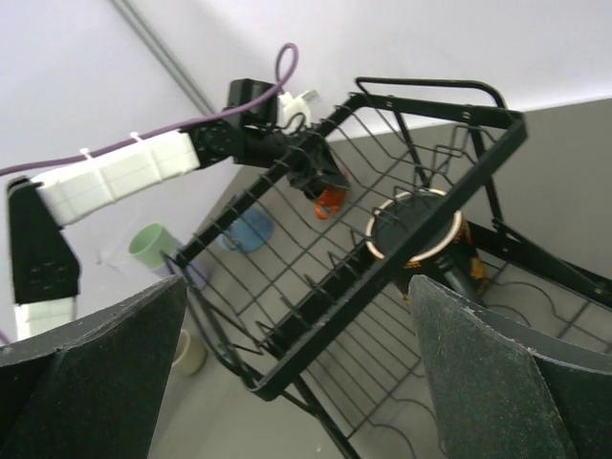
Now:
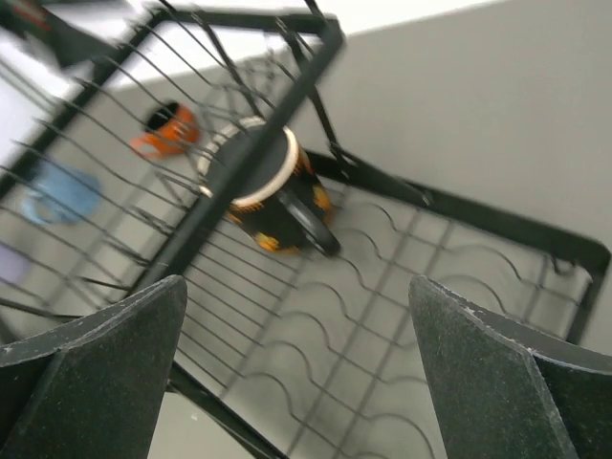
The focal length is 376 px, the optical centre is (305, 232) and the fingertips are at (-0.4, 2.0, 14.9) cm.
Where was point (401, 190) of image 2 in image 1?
[567, 276]
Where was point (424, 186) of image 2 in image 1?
[599, 277]
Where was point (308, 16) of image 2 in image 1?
[494, 109]
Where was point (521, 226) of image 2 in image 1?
out of view
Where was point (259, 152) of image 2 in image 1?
[437, 224]
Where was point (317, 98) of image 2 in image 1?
[490, 179]
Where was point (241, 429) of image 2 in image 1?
out of view
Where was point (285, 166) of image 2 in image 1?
[448, 235]
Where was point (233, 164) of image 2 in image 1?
[414, 232]
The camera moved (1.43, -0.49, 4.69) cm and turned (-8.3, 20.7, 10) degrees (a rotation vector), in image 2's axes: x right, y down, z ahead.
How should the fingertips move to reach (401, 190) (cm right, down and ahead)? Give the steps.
Match in image 1: (567, 276)
Lens distortion: small
Corrected for the turn = (567, 276) rotated by (8.3, -20.7, -10) degrees = (399, 190)
Parallax in x = 399 - 401 = -2 px, too small to triangulate
Depth by eye ≈ 38.8 cm
Right of the camera = (x - centre x) · depth / focal length = (401 - 305) · 38.8 / 376 = 9.9 cm
Down from the camera = (y - centre y) · depth / focal length = (190 - 232) · 38.8 / 376 = -4.3 cm
From the fingertips = (right, down, depth) - fingertips = (9.9, -4.3, 38.8) - (-0.4, 2.0, 14.9) = (10.3, -6.3, 23.9) cm
If I closed now, would that point be between the fingertips? no
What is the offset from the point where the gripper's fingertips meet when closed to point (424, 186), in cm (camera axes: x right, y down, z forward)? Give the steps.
Match in image 1: (599, 277)
Lens distortion: small
Corrected for the turn = (599, 277) rotated by (8.3, -20.7, -10) degrees = (421, 187)
Parallax in x = 421 - 424 = -3 px, too small to triangulate
Depth by eye ≈ 36.3 cm
Right of the camera = (x - centre x) · depth / focal length = (424 - 305) · 36.3 / 376 = 11.5 cm
Down from the camera = (y - centre y) · depth / focal length = (186 - 232) · 36.3 / 376 = -4.4 cm
From the fingertips = (right, down, depth) - fingertips = (11.5, -4.4, 36.3) - (-0.4, 2.0, 14.9) = (11.9, -6.4, 21.4) cm
If I closed now, would that point be between the fingertips? no
